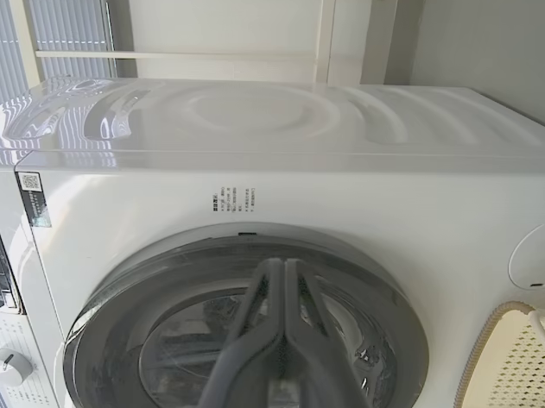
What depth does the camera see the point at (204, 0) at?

114 centimetres

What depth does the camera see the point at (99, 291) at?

44 centimetres

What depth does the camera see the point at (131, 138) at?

47 centimetres

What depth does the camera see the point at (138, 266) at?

43 centimetres

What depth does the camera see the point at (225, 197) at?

44 centimetres

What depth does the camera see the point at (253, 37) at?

119 centimetres

